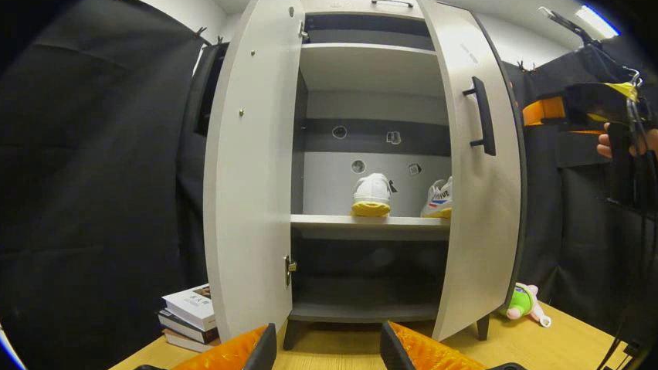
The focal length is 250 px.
lens-to-shoe cabinet at pixel (372, 66) distance: 0.583 m.
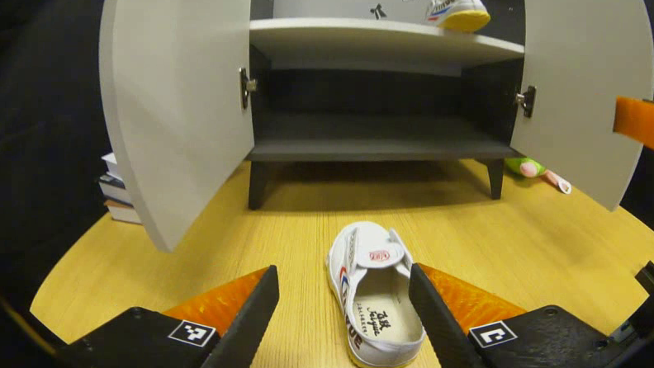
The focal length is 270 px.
lens-to-point (247, 196) distance: 0.493 m.
